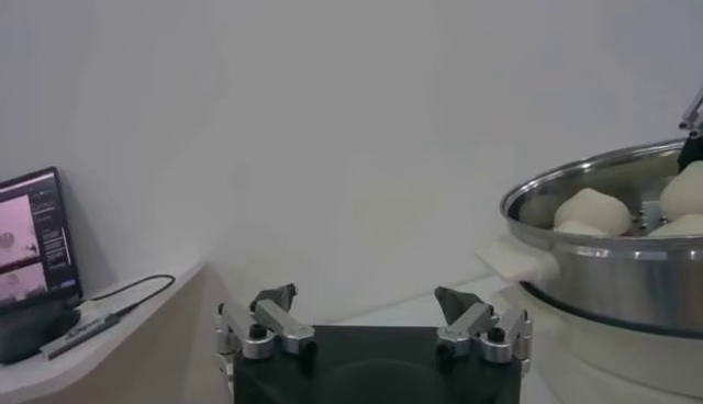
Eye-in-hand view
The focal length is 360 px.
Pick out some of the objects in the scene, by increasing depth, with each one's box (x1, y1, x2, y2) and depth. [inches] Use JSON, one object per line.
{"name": "metal steamer pot", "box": [500, 141, 703, 338], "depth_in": 10.0}
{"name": "white electric cooker base", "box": [494, 287, 703, 404], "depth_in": 12.9}
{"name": "white steamed bun", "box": [555, 188, 632, 236], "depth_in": 16.1}
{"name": "white steamed bun", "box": [554, 221, 606, 236], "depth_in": 16.2}

